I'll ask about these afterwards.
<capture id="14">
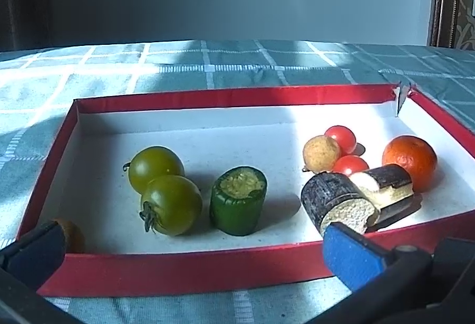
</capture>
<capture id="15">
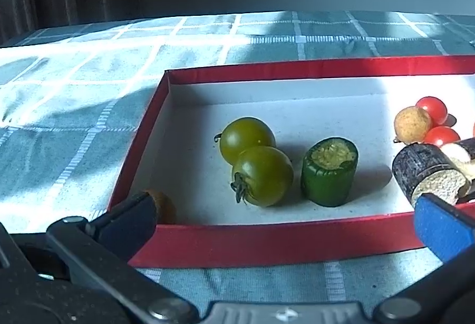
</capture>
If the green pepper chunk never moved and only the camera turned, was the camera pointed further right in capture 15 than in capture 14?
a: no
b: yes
a
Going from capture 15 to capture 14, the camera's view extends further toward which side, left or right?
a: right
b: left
a
